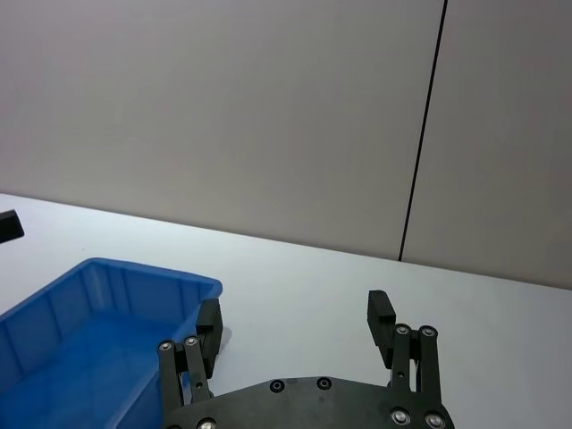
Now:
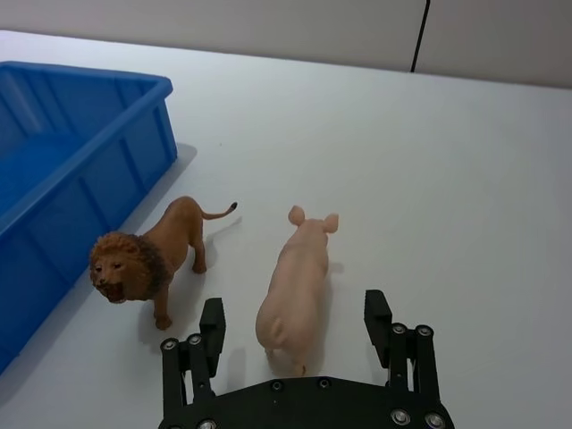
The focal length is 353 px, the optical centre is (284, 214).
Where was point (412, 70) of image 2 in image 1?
[399, 259]
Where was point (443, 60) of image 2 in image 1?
[423, 253]
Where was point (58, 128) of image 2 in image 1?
[119, 307]
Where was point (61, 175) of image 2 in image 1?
[152, 375]
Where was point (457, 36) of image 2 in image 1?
[431, 237]
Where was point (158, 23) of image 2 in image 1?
[197, 210]
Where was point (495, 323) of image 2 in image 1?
out of view
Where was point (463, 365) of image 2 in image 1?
out of view
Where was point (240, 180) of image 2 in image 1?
[270, 362]
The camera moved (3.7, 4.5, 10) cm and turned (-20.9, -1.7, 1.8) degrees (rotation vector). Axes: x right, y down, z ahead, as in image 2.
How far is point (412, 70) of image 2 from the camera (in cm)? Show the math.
In image 1: (399, 259)
Lens distortion: small
Without the rotation = (399, 259) rotated by (20.9, 1.7, -1.8) degrees = (413, 124)
Shift in y = 124 - 70 = 54 px
Pixels from centre = 124 - 214 = -90 px
Depth = (focal length * move down - pixels from centre * move ahead) / shift = (353 * 4.5 - (-90) * 10) / 54 = (1588.5 - (-900)) / 54 = 2488.5 / 54 = 46.1 cm
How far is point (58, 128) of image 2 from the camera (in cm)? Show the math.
In image 1: (119, 307)
Lens distortion: small
Without the rotation = (119, 307) rotated by (20.9, 1.7, -1.8) degrees = (137, 180)
Shift in x = 137 - 58 = 79 px
Pixels from centre = 137 - 284 = -147 px
Depth = (focal length * move right - pixels from centre * move ahead) / shift = (353 * 3.7 - (-147) * 10) / 79 = (1306.1 - (-1470)) / 79 = 2776.1 / 79 = 35.1 cm
